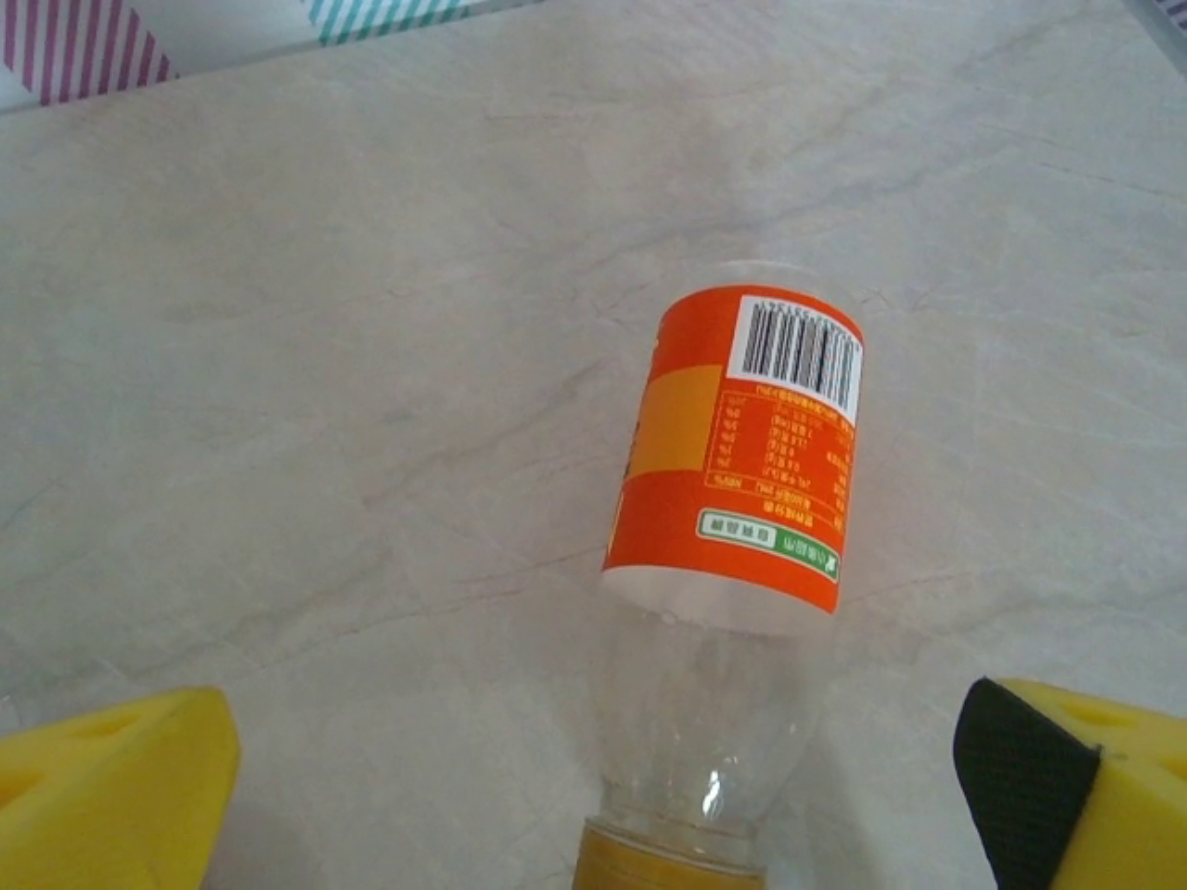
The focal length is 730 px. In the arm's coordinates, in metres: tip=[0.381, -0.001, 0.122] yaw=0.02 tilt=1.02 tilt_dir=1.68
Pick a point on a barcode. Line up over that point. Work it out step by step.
Barcode: at (789, 343)
Spot straight below the gripper: (649, 798)
Error right in the image ≈ 0.041 m
Error up in the image ≈ 0.095 m
Image right, in the arm's axes = (cos(yaw), sin(yaw)) = (cos(0.02), sin(0.02)) = (1.000, 0.020)
Image up, in the arm's axes = (-sin(yaw), cos(yaw)) = (-0.020, 1.000)
Move = error right × image right + error up × image up = 0.041 × (1.000, 0.020) + 0.095 × (-0.020, 1.000) = (0.039, 0.096) m
Goal = tip + move = (0.381, -0.001) + (0.039, 0.096) = (0.420, 0.095) m
Distance to move = √(0.039² + 0.096²) = 0.104 m
Lined up already (within 0.02 m)? 0.104 ≥ 0.02, so no
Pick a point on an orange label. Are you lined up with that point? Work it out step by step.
Orange label: at (735, 486)
Spot straight below the gripper: (649, 798)
Error right in the image ≈ 0.024 m
Error up in the image ≈ 0.060 m
Image right, in the arm's axes = (cos(yaw), sin(yaw)) = (cos(0.02), sin(0.02)) = (1.000, 0.020)
Image up, in the arm's axes = (-sin(yaw), cos(yaw)) = (-0.020, 1.000)
Move = error right × image right + error up × image up = 0.024 × (1.000, 0.020) + 0.060 × (-0.020, 1.000) = (0.023, 0.060) m
Goal = tip + move = (0.381, -0.001) + (0.023, 0.060) = (0.404, 0.059) m
Distance to move = √(0.023² + 0.060²) = 0.064 m
Lined up (within 0.02 m)? 0.064 ≥ 0.02, so no
